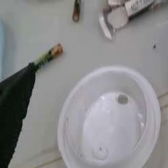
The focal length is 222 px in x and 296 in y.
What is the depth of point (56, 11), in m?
0.33
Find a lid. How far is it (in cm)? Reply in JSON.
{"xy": [108, 125], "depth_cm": 21.4}
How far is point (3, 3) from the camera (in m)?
0.37
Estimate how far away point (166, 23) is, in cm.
27.6
